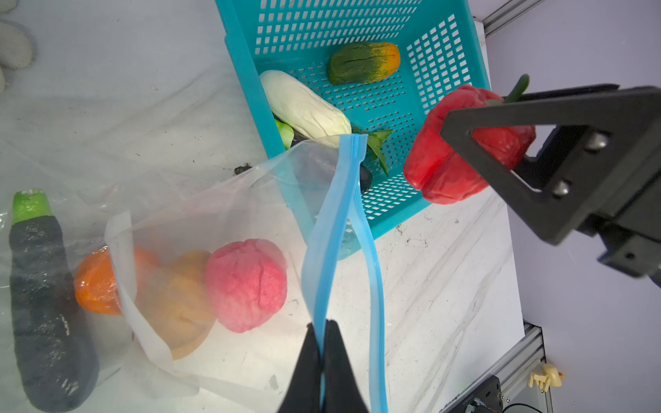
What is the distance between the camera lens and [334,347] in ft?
0.26

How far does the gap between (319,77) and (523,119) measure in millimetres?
278

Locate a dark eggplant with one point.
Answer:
(46, 304)

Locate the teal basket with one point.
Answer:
[250, 89]

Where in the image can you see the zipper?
(327,229)

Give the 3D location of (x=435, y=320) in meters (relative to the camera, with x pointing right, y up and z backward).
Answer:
(0.200, -0.201, -0.423)

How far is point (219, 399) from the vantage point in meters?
0.26

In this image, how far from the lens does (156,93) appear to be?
0.807 ft

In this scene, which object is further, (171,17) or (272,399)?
(272,399)

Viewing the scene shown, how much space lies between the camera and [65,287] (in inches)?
7.89

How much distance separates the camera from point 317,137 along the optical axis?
0.29m

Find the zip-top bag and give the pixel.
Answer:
(221, 200)

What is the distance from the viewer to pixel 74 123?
217 millimetres

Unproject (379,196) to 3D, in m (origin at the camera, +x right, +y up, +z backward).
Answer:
(0.073, 0.009, -0.315)

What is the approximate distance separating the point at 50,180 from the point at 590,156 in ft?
1.24

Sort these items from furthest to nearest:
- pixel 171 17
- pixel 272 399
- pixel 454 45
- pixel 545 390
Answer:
pixel 545 390 > pixel 454 45 > pixel 272 399 > pixel 171 17

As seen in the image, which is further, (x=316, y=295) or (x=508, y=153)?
(x=508, y=153)

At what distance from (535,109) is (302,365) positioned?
0.464ft

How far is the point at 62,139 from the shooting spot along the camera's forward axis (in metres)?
0.21

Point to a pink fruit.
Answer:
(246, 284)

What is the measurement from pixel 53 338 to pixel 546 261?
2.710 ft

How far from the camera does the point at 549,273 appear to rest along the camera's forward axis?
1.806 ft
